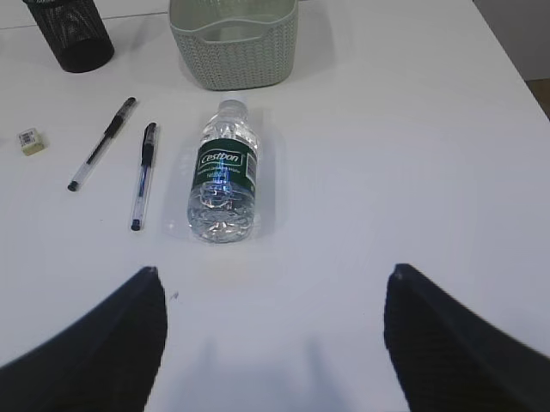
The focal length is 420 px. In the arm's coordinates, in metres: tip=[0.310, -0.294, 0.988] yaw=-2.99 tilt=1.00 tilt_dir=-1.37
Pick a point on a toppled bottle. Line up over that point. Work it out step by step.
Toppled bottle: pixel (225, 176)
Where the gripper would land: (291, 391)
Gap right in the image ≈ -0.050 m
Gap up in the image ≈ 0.169 m
Image right, in the arm's axes = (cos(yaw), sin(yaw)) = (cos(-2.99), sin(-2.99)) = (-0.989, -0.151)
Image up, in the arm's axes = (-sin(yaw), cos(yaw)) = (0.151, -0.989)
Move = gap right × image right + gap up × image up = -0.050 × (-0.989, -0.151) + 0.169 × (0.151, -0.989) = (0.075, -0.160) m
New position = tip + move = (0.310, -0.294) + (0.075, -0.160) = (0.385, -0.454) m
Length of the move = √(0.075² + (-0.160)²) = 0.177 m
Lined up before moving (within 0.02 m)? 0.177 ≥ 0.02, so no
